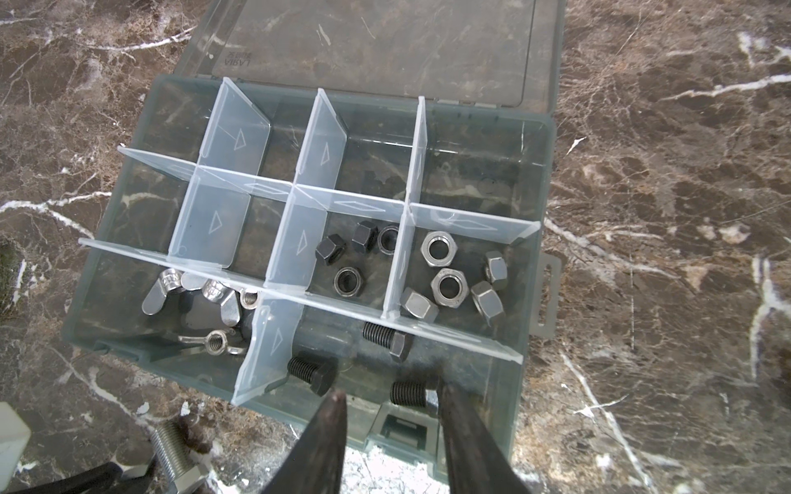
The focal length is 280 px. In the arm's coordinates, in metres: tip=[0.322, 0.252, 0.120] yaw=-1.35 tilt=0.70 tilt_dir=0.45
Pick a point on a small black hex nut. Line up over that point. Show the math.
Small black hex nut: pixel (331, 248)
Where the gripper would land: (421, 354)
Error right in the image ≈ -0.059 m
Error up in the image ≈ 0.069 m
Image right, in the arm's axes = (cos(yaw), sin(yaw)) = (cos(-1.35), sin(-1.35)) = (0.219, -0.976)
Image up, in the arm's axes = (-sin(yaw), cos(yaw)) = (0.976, 0.219)
Move = error right · image right + error up · image up = -0.059 · (0.219, -0.976) + 0.069 · (0.976, 0.219) = (0.054, 0.073) m
Goal = tip + move = (0.322, 0.252) + (0.054, 0.073) = (0.376, 0.325) m
Distance to move = √(0.054² + 0.073²) = 0.091 m
Already lined up (within 0.02 m)? 0.091 ≥ 0.02, so no
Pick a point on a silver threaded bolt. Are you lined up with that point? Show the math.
Silver threaded bolt: pixel (166, 439)
Where the gripper would land: (421, 354)
Error right in the image ≈ -0.187 m
Error up in the image ≈ -0.058 m
Image right, in the arm's axes = (cos(yaw), sin(yaw)) = (cos(-1.35), sin(-1.35)) = (0.219, -0.976)
Image up, in the arm's axes = (-sin(yaw), cos(yaw)) = (0.976, 0.219)
Move = error right · image right + error up · image up = -0.187 · (0.219, -0.976) + (-0.058) · (0.976, 0.219) = (-0.098, 0.170) m
Goal = tip + move = (0.322, 0.252) + (-0.098, 0.170) = (0.224, 0.422) m
Distance to move = √((-0.098)² + 0.170²) = 0.196 m
Lined up (within 0.02 m)? 0.196 ≥ 0.02, so no
